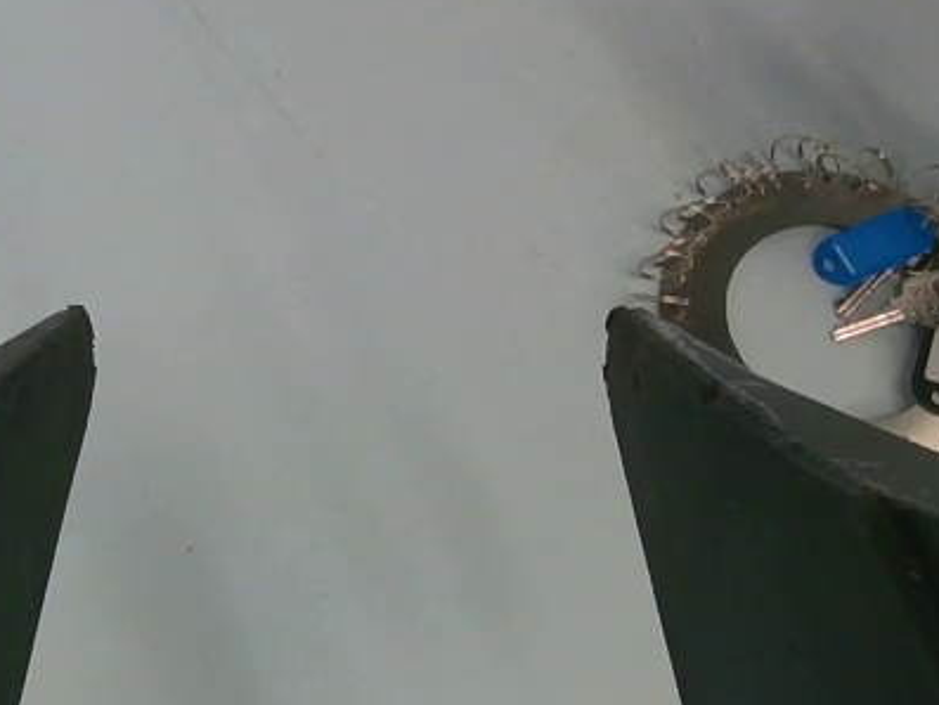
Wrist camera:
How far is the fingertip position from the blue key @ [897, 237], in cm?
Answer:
roughly 33.2 centimetres
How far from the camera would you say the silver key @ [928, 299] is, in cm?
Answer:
roughly 37.8 centimetres
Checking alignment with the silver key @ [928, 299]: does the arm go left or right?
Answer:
right
